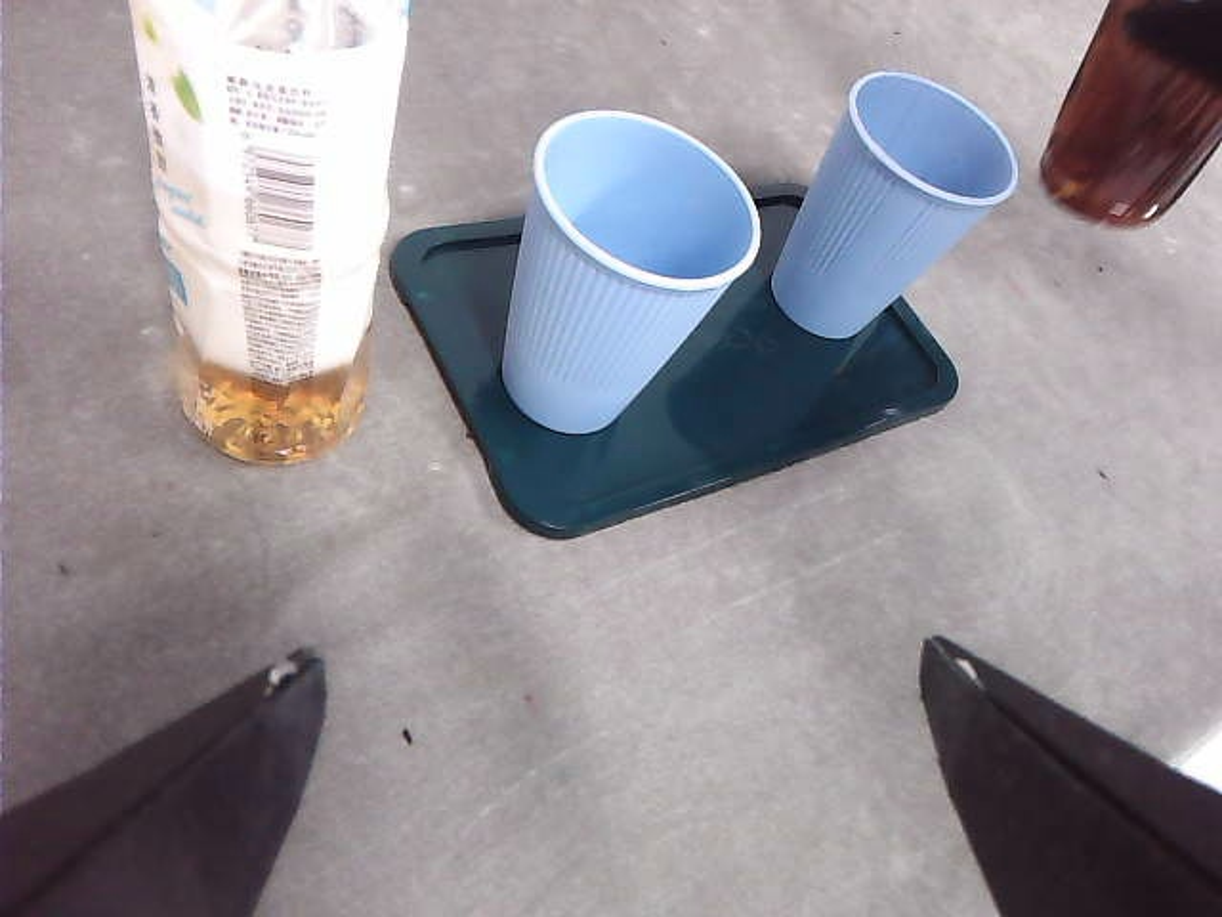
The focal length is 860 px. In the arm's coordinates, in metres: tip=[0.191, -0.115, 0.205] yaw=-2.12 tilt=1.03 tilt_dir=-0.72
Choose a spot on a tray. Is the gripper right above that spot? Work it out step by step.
Tray: pixel (631, 480)
Where the gripper would land: (459, 914)
Error right in the image ≈ 0.052 m
Error up in the image ≈ 0.164 m
Image right, in the arm's axes = (cos(yaw), sin(yaw)) = (cos(-2.12), sin(-2.12)) = (-0.522, -0.853)
Image up, in the arm's axes = (-sin(yaw), cos(yaw)) = (0.853, -0.522)
Move = error right × image right + error up × image up = 0.052 × (-0.522, -0.853) + 0.164 × (0.853, -0.522) = (0.113, -0.130) m
Goal = tip + move = (0.191, -0.115) + (0.113, -0.130) = (0.304, -0.245) m
Distance to move = √(0.113² + (-0.130)²) = 0.172 m
Lined up (within 0.02 m)? 0.172 ≥ 0.02, so no
